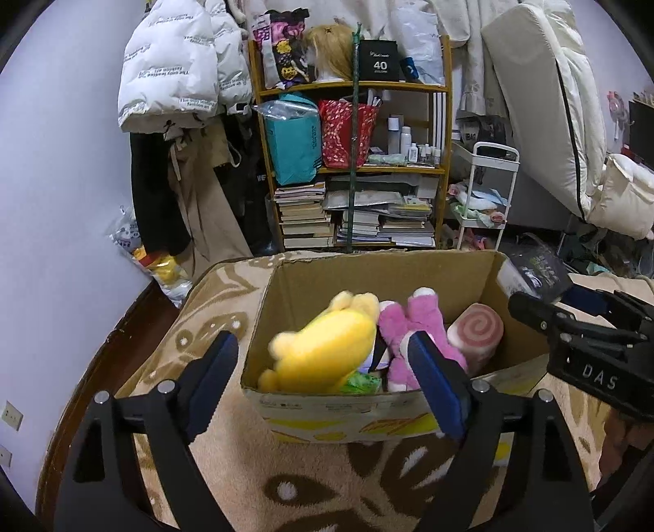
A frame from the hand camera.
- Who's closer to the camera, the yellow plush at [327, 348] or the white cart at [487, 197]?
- The yellow plush.
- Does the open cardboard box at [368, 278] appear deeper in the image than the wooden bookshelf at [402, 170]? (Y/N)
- N.
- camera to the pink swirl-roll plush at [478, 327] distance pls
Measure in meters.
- Approx. 0.211 meters.
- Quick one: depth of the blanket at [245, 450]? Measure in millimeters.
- Approx. 187 millimeters.
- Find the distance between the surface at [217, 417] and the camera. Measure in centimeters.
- Approx. 22.1 centimeters.
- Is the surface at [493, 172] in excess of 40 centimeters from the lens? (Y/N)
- Y.
